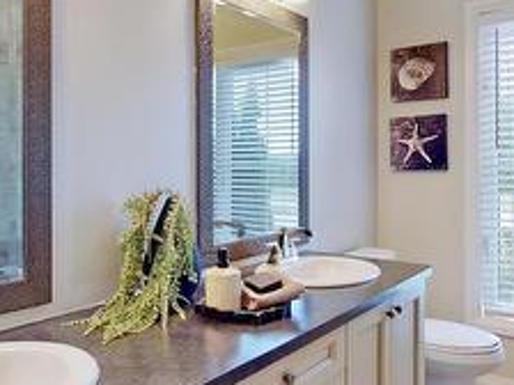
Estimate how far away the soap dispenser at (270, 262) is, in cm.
176.7
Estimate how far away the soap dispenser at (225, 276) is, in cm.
142.8
